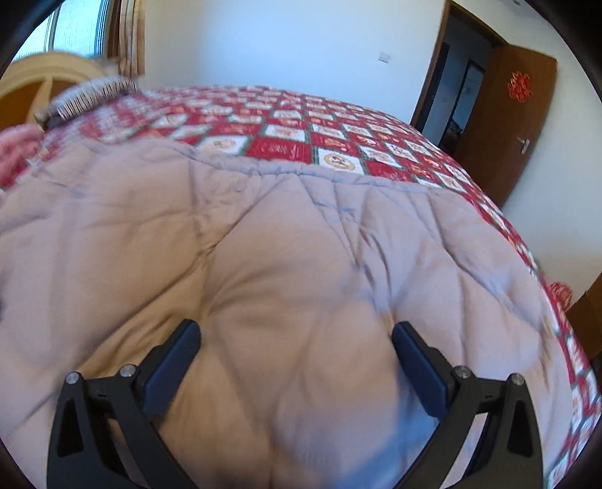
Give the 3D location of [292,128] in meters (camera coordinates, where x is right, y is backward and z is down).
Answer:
(-0.002, -0.427, -0.265)

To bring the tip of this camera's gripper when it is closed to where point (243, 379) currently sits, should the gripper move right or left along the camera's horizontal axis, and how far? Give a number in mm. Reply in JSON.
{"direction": "left", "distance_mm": 21}

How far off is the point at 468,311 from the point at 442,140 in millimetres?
4508

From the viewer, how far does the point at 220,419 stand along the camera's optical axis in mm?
69

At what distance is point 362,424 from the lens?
0.067 m

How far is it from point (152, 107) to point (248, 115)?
15.46 inches

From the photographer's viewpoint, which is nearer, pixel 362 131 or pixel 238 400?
pixel 238 400

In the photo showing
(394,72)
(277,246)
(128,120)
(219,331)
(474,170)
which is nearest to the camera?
(219,331)

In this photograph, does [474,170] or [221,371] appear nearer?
[221,371]

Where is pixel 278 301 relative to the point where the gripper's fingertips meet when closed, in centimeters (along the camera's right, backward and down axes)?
(-0.8, 2.7, -1.6)

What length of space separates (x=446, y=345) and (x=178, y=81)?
229.9 centimetres

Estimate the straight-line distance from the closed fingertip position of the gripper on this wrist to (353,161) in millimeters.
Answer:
319

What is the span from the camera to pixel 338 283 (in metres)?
0.110

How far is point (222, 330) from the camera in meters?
0.097

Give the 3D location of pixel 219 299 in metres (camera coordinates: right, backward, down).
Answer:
(-0.036, -0.107, 0.021)

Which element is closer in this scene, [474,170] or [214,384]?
[214,384]

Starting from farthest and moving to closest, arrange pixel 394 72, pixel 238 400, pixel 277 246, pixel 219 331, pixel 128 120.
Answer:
pixel 394 72, pixel 128 120, pixel 277 246, pixel 219 331, pixel 238 400

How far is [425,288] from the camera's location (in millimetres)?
115

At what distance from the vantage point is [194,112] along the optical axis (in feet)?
1.577

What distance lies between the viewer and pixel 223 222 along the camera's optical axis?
14.0cm

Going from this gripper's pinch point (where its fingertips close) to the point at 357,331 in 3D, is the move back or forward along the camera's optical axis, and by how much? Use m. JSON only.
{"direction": "back", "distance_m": 0.033}

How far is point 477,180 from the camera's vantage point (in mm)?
1691

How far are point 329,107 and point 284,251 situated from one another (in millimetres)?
869

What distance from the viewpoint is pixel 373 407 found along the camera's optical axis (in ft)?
0.238

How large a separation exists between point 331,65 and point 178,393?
214.8 cm

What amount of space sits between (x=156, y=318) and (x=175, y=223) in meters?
0.060

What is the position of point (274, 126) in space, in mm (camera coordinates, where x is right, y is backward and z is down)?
(-41, -417, -264)
